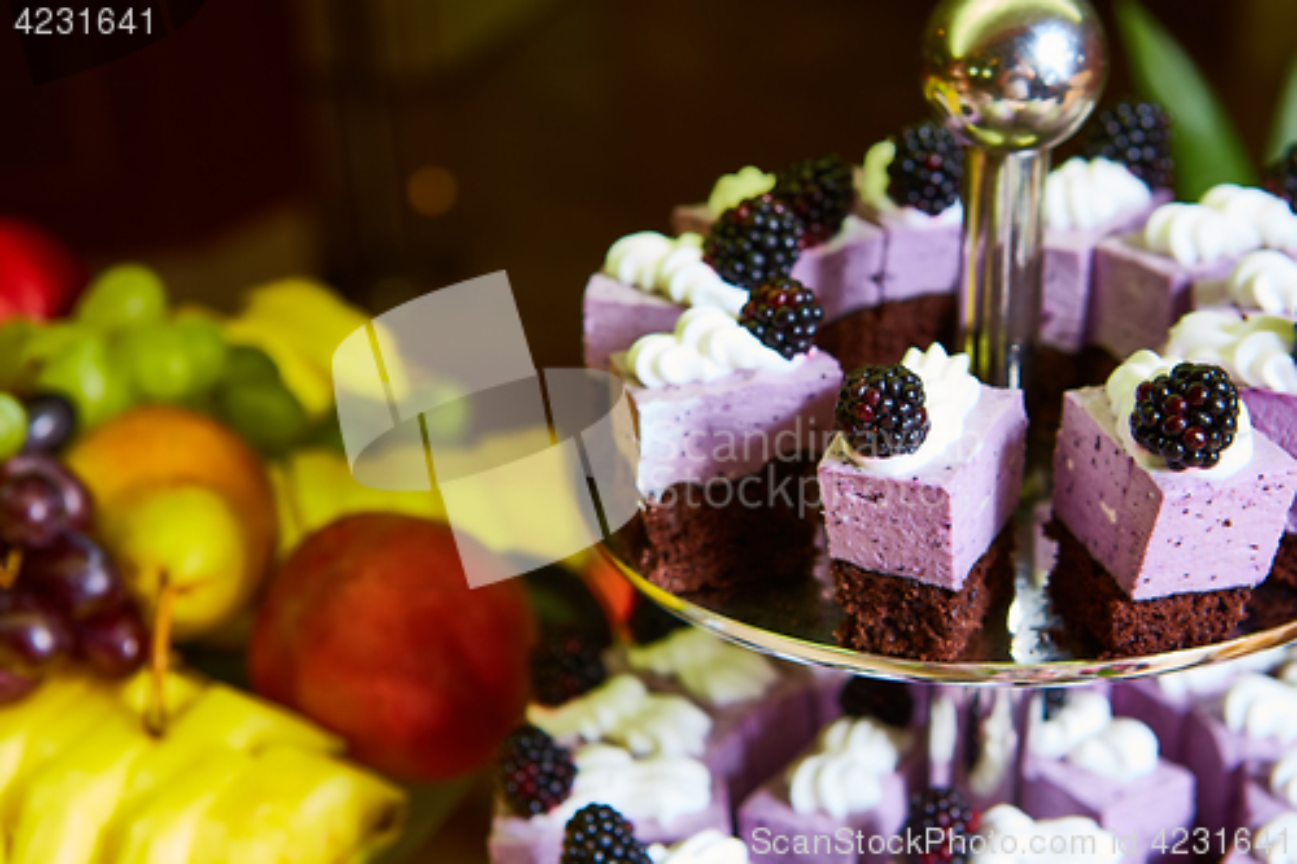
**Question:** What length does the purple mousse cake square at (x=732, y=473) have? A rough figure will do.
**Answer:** About 2 inches.

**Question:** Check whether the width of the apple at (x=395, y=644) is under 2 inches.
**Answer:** No.

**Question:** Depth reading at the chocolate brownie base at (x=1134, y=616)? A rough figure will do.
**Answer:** About 15 inches.

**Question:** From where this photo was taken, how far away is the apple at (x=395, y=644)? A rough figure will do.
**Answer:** About 19 inches.

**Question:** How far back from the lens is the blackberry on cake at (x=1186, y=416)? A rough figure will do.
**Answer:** About 14 inches.

